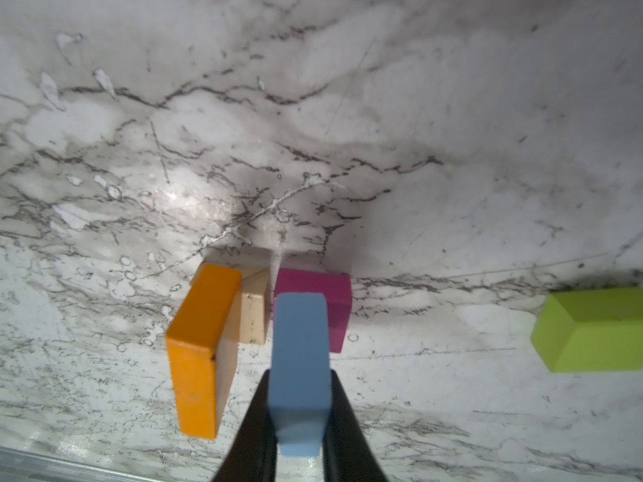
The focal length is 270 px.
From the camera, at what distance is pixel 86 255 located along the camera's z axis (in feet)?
0.363

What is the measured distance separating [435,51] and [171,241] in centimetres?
10.7

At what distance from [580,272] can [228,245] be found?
13.4cm

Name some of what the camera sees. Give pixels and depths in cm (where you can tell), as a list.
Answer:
- orange block (200,346): 7.1 cm
- bare cube (254,312): 10.5 cm
- magenta block (330,300)
- marble-patterned tabletop (185,200): 9.5 cm
- blue block (299,329): 7.3 cm
- green block (595,329): 10.4 cm

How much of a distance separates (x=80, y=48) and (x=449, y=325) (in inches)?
6.40

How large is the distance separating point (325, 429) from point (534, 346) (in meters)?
0.108

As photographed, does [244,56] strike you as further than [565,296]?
No

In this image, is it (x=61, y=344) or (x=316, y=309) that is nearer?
(x=316, y=309)

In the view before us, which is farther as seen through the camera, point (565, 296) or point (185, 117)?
point (565, 296)

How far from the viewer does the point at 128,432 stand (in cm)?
21.2

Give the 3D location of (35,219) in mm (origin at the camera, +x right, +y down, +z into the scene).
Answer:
(-117, -8, 101)

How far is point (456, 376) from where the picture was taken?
0.150m

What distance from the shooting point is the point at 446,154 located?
0.085 m

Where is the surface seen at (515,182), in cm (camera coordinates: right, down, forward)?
(6.1, -1.7, 9.0)

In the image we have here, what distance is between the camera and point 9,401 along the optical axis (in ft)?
0.636

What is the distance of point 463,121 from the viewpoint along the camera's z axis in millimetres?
80

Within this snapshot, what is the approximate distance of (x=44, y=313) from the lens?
13.4cm

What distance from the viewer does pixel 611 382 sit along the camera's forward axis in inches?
5.78
